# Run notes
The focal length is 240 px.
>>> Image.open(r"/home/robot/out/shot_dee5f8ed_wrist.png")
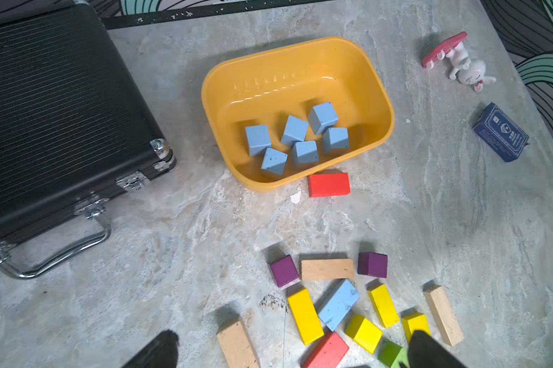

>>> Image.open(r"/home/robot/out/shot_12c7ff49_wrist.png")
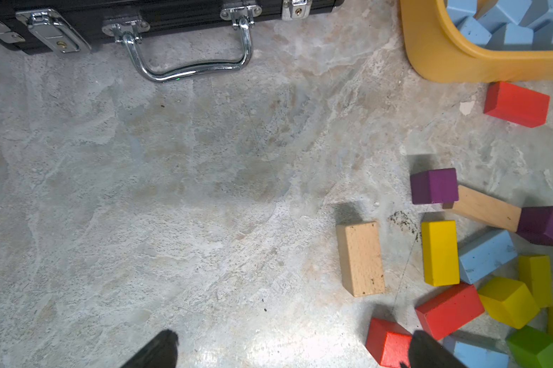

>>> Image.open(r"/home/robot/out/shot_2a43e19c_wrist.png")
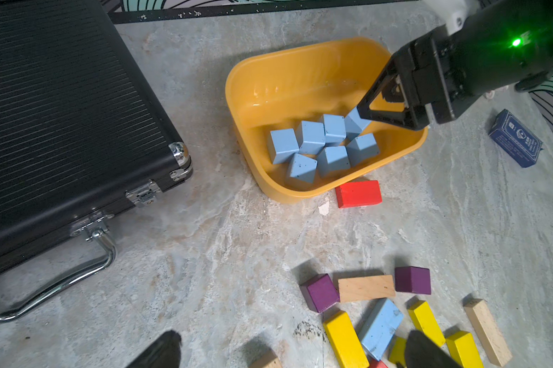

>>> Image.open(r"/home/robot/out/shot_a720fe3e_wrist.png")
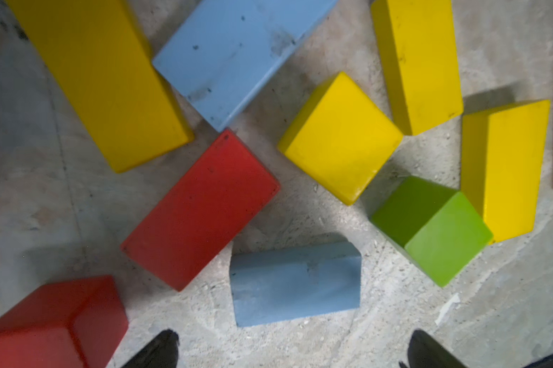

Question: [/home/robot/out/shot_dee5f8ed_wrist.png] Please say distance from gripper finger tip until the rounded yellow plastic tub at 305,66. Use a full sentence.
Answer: The straight-line distance between the gripper tips and the rounded yellow plastic tub at 305,66 is 36.8 cm.

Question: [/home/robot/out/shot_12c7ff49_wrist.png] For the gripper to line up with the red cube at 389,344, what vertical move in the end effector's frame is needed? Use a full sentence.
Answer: In the gripper's own frame, the red cube at 389,344's up/down displacement from the approach line is 11.1 cm down.

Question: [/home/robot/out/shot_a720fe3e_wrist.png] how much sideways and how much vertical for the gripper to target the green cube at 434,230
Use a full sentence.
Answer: Along its own axes, the gripper should go toward the green cube at 434,230 by 5.7 cm to the right and 3.6 cm up.

